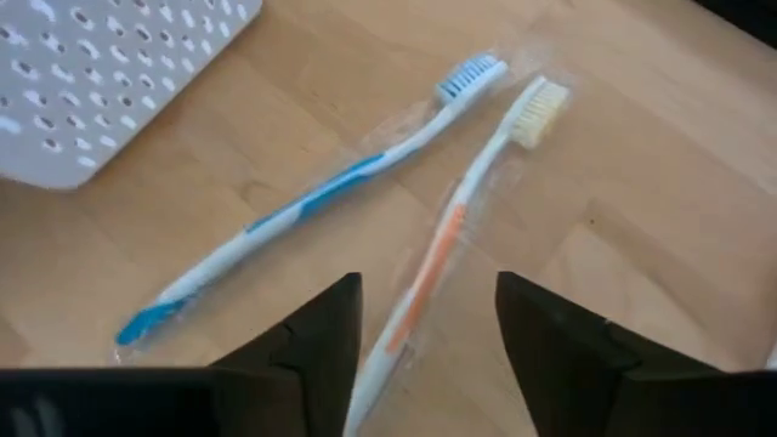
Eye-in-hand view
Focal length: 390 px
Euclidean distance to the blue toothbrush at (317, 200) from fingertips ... 69mm
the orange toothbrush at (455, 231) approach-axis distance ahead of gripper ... 48mm
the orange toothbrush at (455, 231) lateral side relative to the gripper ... right
